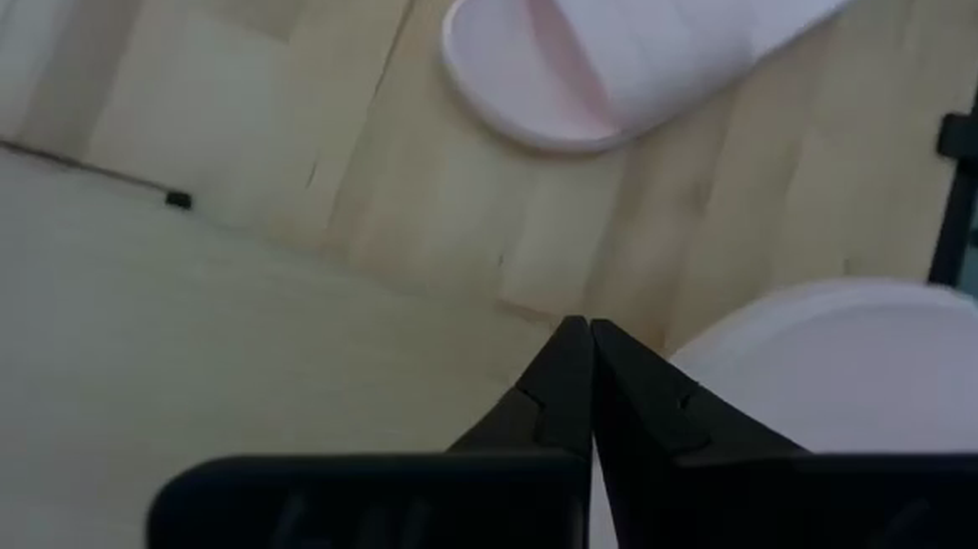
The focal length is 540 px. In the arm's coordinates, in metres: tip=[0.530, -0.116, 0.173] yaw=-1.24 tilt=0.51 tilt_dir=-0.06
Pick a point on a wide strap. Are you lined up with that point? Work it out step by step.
Wide strap: at (664, 44)
Spot straight below the gripper: (492, 329)
Error right in the image ≈ 0.071 m
Error up in the image ≈ 0.129 m
Image right, in the arm's axes = (cos(yaw), sin(yaw)) = (cos(-1.24), sin(-1.24)) = (0.325, -0.946)
Image up, in the arm's axes = (-sin(yaw), cos(yaw)) = (0.946, 0.325)
Move = error right * image right + error up * image up = 0.071 * (0.325, -0.946) + 0.129 * (0.946, 0.325) = (0.145, -0.025) m
Goal = tip + move = (0.530, -0.116) + (0.145, -0.025) = (0.675, -0.141) m
Distance to move = sqrt(0.145^2 + (-0.025)^2) = 0.147 m
Lined up (within 0.02 m)? 0.147 >= 0.02, so no
